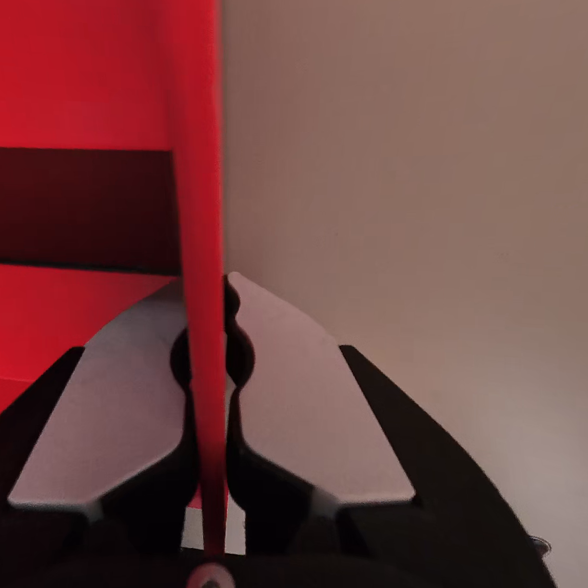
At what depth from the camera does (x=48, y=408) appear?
0.235 ft

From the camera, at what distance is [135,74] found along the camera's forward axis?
12.0 centimetres

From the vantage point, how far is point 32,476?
2.35 inches

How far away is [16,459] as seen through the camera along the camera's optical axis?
0.062 metres

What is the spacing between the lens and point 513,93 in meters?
0.137

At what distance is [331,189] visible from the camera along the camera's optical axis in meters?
0.153

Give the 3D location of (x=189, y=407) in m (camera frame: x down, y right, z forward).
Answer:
(0.022, -0.021, 0.077)

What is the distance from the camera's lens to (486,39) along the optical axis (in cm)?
12.9

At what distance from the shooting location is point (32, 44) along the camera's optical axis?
114mm

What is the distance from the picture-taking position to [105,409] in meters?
0.074

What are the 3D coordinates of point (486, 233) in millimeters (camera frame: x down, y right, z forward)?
(-21, 65, 163)

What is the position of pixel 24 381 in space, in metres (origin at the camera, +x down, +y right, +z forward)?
(0.047, -0.143, 0.194)
